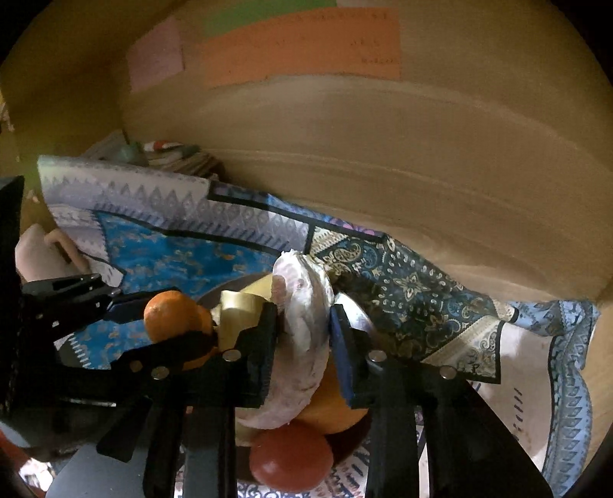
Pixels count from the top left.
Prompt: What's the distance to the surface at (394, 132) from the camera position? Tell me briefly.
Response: 16.0 centimetres from the camera.

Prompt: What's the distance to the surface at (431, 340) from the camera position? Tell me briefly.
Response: 19.3 centimetres from the camera.

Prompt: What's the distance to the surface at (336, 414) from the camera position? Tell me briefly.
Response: 11.6 centimetres from the camera.

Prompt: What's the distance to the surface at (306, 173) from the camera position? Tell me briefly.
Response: 22.9 centimetres from the camera.

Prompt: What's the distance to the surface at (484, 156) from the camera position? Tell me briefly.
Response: 13.0 centimetres from the camera.

